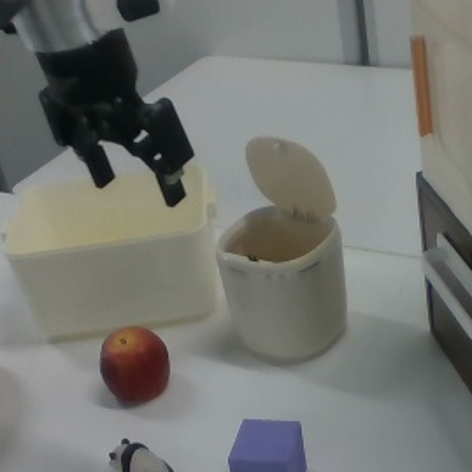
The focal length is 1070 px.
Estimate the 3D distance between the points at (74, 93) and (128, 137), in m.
0.061
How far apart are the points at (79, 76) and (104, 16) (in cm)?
5.5
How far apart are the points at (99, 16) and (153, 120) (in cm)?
9.3
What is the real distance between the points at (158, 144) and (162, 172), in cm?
3.3
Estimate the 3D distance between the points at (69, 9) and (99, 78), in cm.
6.4
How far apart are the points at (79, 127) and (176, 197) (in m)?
0.104
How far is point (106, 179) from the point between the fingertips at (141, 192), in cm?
4.4
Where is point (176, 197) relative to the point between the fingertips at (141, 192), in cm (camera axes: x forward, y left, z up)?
-4.1, -3.8, -0.9
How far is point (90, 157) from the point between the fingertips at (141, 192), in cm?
5.6
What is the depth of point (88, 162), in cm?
97.9
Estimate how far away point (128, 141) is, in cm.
90.8
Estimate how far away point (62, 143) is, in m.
0.977
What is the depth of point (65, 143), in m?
0.976
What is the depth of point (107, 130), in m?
0.909
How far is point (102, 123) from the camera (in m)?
0.906
